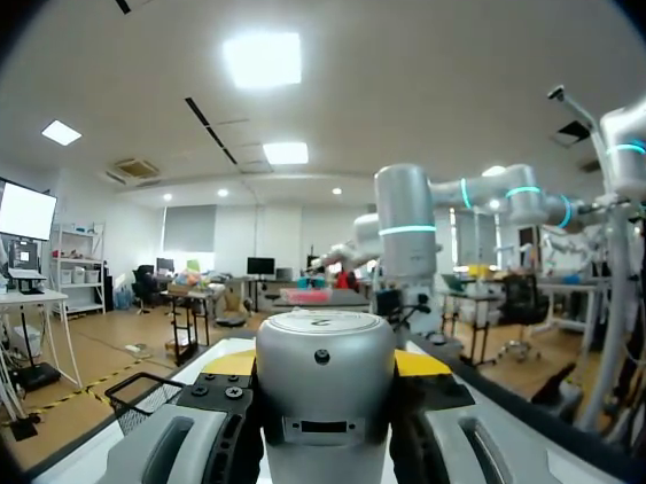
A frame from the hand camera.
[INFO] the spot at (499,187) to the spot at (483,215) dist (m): 4.8
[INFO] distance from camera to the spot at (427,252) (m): 0.4
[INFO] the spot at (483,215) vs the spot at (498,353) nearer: spot at (498,353)
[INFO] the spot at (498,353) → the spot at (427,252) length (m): 2.7
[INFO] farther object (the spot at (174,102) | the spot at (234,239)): spot at (234,239)
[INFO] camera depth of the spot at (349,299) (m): 1.8
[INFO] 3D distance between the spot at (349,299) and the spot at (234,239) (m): 3.7
